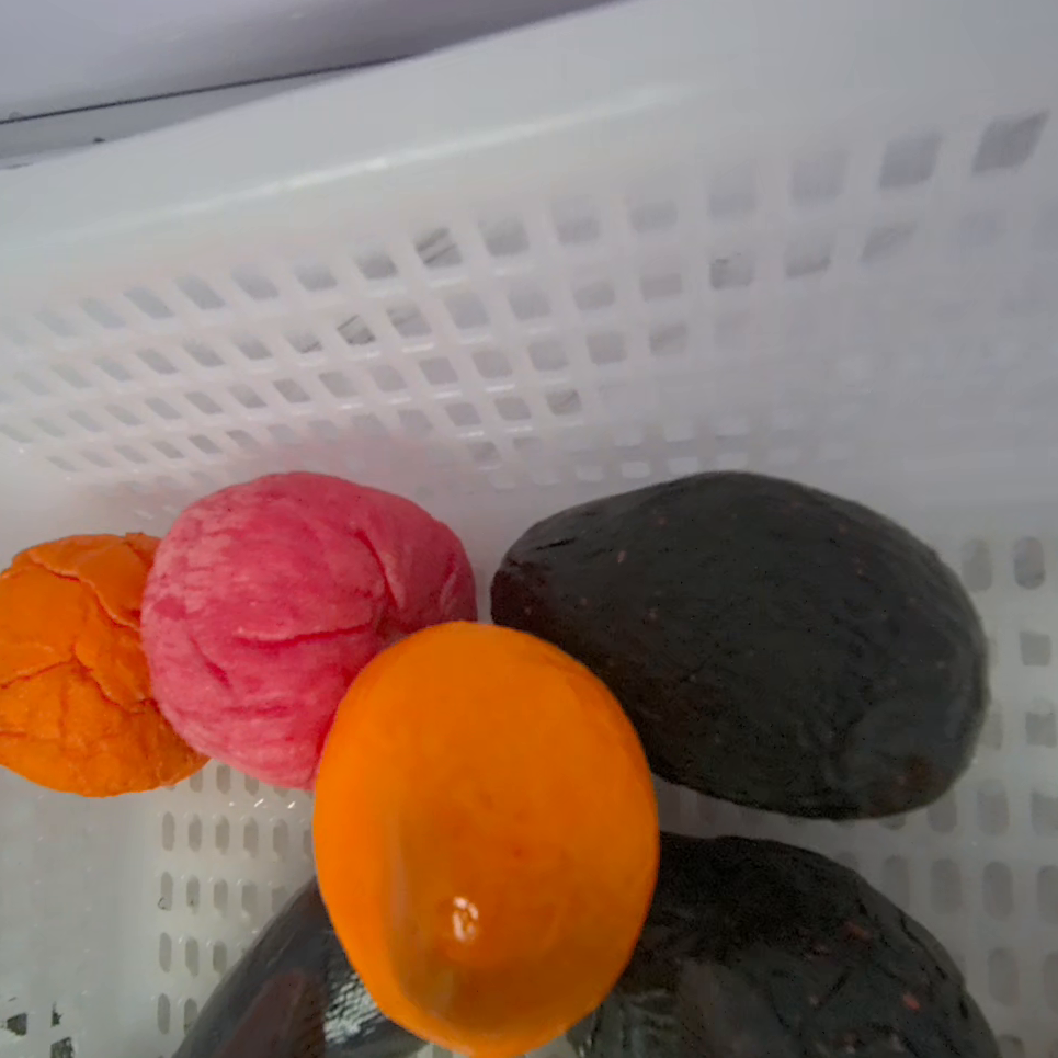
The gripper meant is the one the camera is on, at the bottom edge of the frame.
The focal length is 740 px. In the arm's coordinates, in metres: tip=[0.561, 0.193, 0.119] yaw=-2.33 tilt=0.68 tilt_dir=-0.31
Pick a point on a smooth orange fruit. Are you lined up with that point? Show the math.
Smooth orange fruit: pixel (477, 769)
Spot straight below the gripper: (493, 994)
Error right in the image ~ -0.003 m
Error up in the image ~ 0.028 m
Image right, in the arm's axes = (cos(yaw), sin(yaw)) = (cos(-2.33), sin(-2.33)) = (-0.688, -0.725)
Image up, in the arm's axes = (-sin(yaw), cos(yaw)) = (0.725, -0.688)
Move = error right * image right + error up * image up = -0.003 * (-0.688, -0.725) + 0.028 * (0.725, -0.688) = (0.022, -0.017) m
Target = tip + move = (0.561, 0.193) + (0.022, -0.017) = (0.583, 0.176) m
Length of the move = sqrt(0.022**2 + (-0.017)**2) = 0.028 m
Lined up (within 0.02 m)? 0.028 >= 0.02, so no
